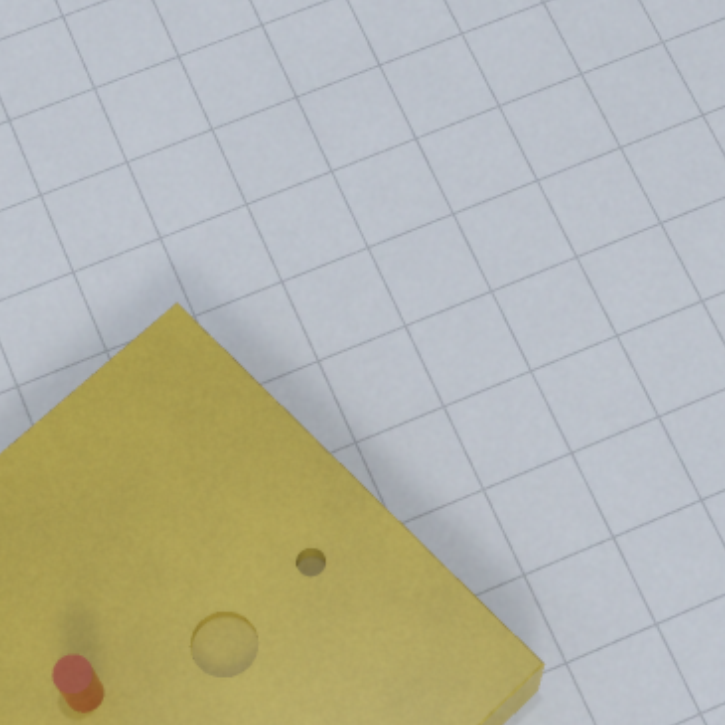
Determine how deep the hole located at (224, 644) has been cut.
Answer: 0.3 cm
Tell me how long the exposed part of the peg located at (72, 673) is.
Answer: 1.5 cm
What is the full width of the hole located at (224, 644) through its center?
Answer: 1.3 cm
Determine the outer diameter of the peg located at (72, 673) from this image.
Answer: 0.7 cm
